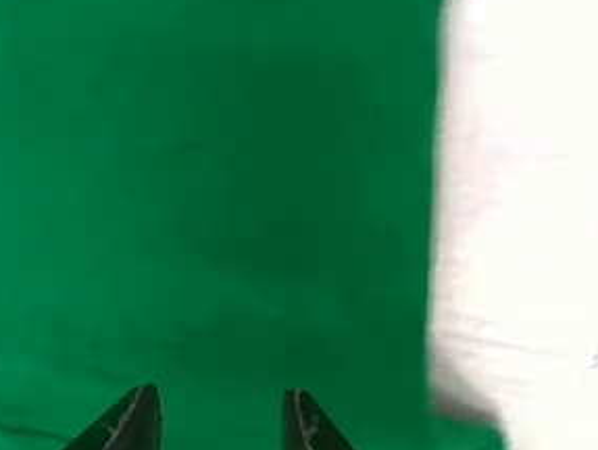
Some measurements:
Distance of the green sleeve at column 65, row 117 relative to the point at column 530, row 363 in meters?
0.116
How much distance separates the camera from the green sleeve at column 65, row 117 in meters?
0.176
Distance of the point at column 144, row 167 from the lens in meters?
0.178
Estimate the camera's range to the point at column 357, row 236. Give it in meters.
0.178
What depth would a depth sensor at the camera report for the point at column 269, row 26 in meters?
0.165
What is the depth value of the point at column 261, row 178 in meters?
0.176
